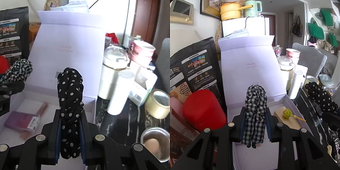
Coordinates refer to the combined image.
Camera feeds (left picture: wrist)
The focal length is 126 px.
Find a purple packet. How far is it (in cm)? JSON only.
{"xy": [23, 121], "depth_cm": 27.8}
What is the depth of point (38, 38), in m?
0.386
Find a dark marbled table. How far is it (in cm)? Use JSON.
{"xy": [130, 124], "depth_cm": 31.6}
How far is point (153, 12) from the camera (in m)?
2.564
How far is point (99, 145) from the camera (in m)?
0.068
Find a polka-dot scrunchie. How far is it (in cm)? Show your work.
Location: (70, 104)
Opposite edges: (59, 113), (81, 112)
Size in the image = √((81 - 59)² + (113 - 112)²) = 22 px
Physical size ≈ 1.9 cm
Distance from the camera = focal length × physical size / size in the image = 126 × 1.9 / 22 = 10.9 cm
